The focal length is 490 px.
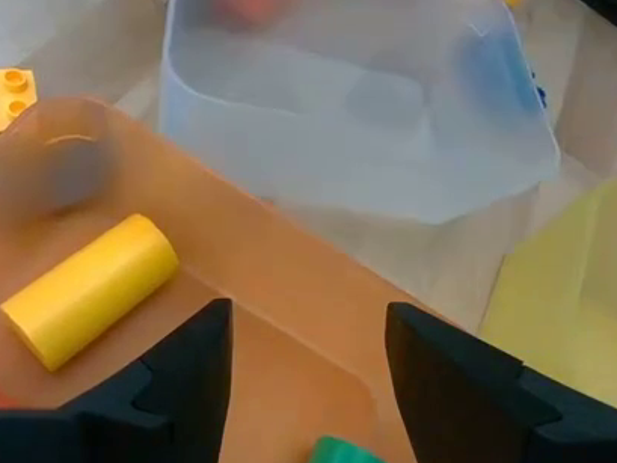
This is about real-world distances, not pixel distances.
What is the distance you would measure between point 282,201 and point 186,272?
6.6 centimetres

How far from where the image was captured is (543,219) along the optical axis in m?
0.33

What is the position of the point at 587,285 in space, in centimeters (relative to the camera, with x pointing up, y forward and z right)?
(-3.2, 30.8, 16.4)

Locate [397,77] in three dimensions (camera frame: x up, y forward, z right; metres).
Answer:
(0.100, 0.329, 0.057)

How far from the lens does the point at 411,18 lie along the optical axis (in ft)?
1.19

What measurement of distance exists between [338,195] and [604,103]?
281mm

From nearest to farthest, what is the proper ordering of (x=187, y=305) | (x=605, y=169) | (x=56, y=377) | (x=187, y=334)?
(x=187, y=334) < (x=56, y=377) < (x=187, y=305) < (x=605, y=169)

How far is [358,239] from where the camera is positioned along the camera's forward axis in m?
0.26

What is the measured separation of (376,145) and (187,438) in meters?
0.25

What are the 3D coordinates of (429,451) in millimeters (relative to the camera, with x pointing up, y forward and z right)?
(-38, 87, 21)

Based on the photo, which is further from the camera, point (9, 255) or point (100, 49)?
point (100, 49)

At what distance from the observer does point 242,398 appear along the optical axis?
7.88 inches

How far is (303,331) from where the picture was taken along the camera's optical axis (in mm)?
218

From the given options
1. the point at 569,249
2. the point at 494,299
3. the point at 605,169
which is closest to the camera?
the point at 569,249

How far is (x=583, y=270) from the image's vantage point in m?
0.22

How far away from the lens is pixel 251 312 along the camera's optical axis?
218 mm

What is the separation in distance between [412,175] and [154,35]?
0.17m

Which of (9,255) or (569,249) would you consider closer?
(9,255)

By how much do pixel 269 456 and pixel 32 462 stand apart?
0.18 metres

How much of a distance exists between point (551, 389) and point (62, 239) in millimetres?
185

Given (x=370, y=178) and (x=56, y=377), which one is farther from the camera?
(x=370, y=178)

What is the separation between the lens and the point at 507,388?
0.07 m

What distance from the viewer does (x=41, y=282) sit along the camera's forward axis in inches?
6.39
